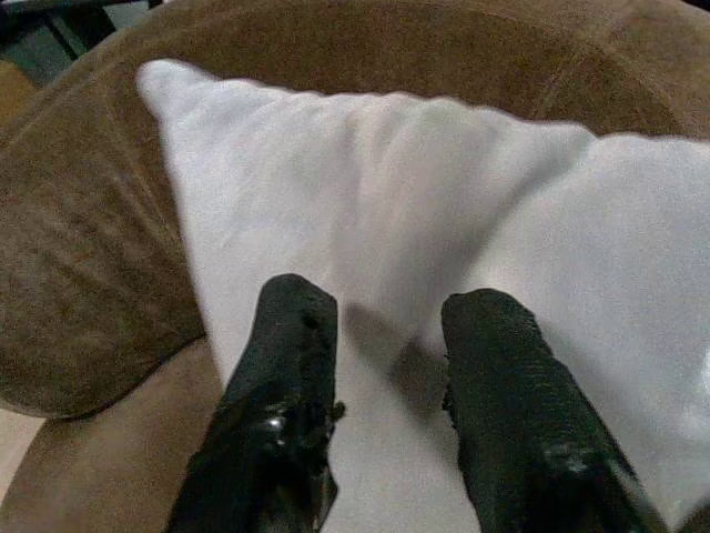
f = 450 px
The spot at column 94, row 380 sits 0.548 meters from the camera.
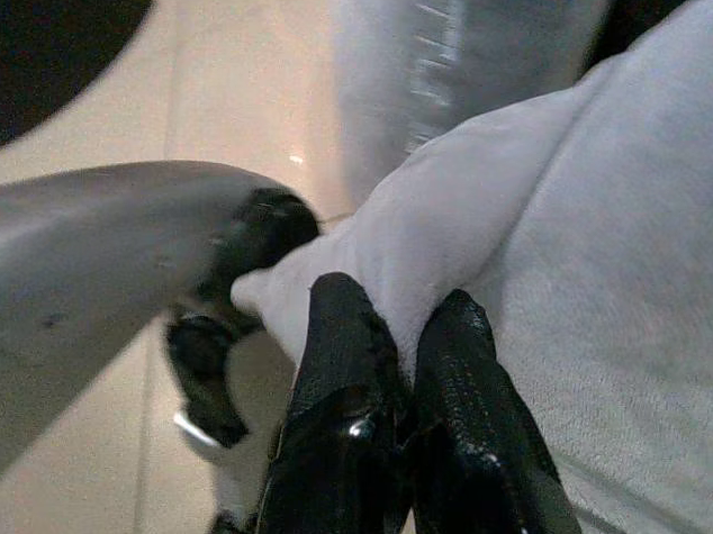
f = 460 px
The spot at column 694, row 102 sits 0.088 meters from the camera.
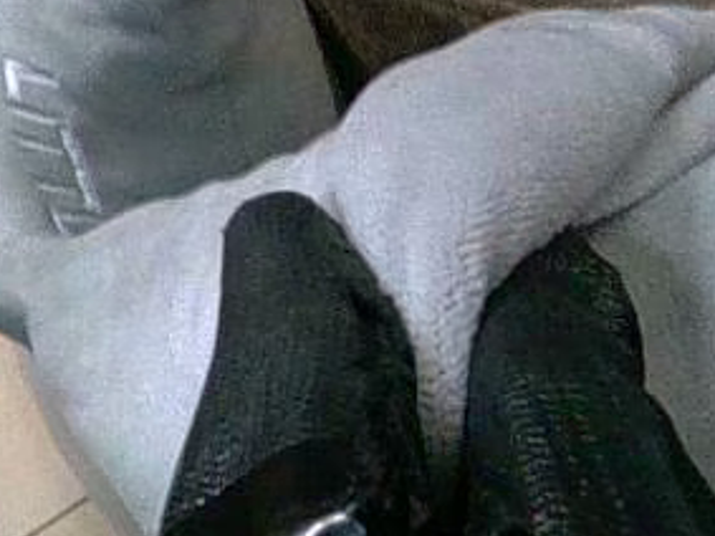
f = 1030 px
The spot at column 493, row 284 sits 0.079 meters from the camera.
